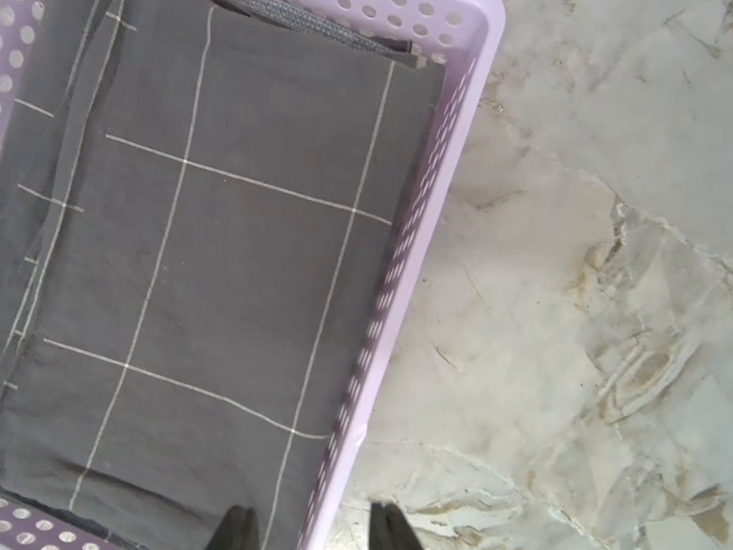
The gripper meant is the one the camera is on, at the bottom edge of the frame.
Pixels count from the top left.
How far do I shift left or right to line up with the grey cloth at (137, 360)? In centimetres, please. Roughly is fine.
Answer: left 9
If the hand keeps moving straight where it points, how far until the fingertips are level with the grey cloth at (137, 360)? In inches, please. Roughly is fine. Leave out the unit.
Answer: 5
